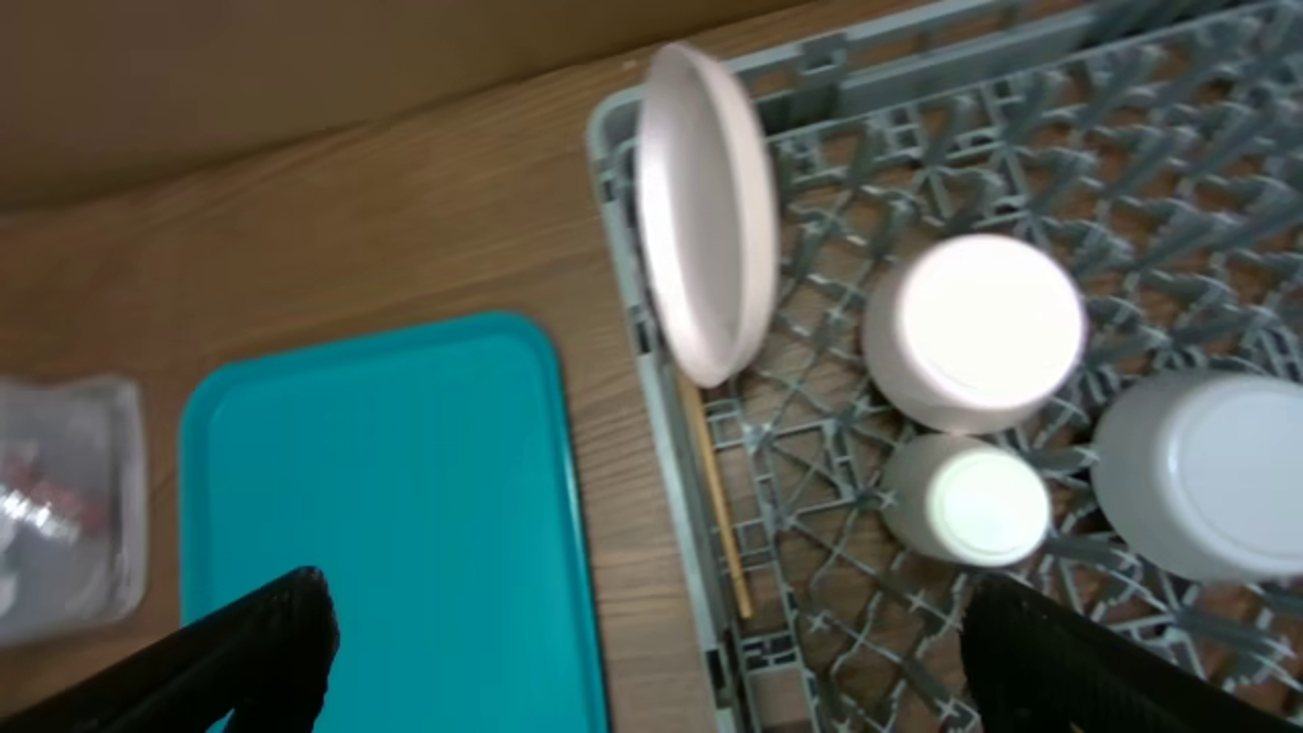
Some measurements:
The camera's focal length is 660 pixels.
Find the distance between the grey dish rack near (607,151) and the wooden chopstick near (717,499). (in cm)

about 22.8 centimetres

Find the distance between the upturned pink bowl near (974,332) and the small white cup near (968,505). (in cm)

about 9.6 centimetres

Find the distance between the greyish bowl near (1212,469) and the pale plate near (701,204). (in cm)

about 29.4 centimetres

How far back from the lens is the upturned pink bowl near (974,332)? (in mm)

about 358 millimetres

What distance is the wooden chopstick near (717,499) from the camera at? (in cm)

about 41.9 centimetres

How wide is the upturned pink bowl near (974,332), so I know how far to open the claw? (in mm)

about 115 millimetres

